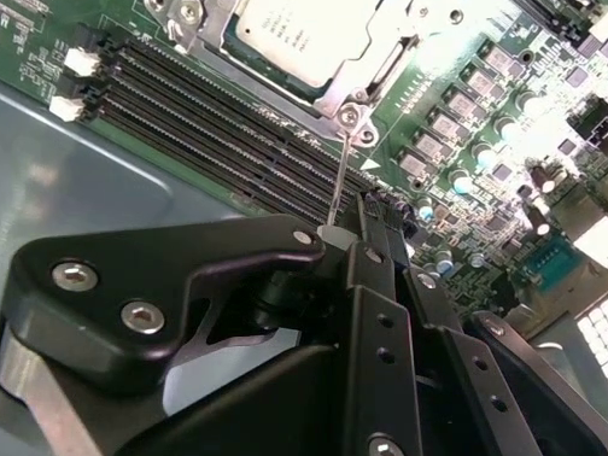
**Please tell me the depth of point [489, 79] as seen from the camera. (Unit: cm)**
about 17.8 cm

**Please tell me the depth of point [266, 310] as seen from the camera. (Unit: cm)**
about 10.9 cm

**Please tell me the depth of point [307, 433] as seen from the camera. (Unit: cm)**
about 7.1 cm

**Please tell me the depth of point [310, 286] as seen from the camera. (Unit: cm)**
about 11.1 cm

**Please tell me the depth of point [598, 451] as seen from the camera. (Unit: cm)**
about 8.3 cm

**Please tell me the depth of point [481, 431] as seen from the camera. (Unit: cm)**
about 7.4 cm

